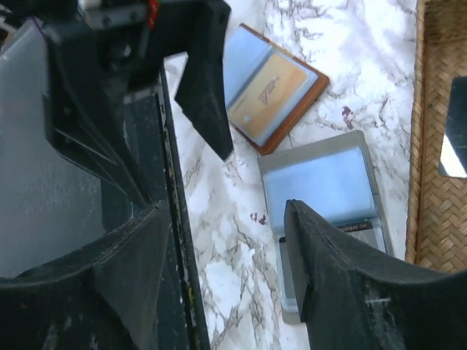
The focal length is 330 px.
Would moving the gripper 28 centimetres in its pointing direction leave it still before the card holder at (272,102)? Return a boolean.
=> false
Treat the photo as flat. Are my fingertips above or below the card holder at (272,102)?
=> below
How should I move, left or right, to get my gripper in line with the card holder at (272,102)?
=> right
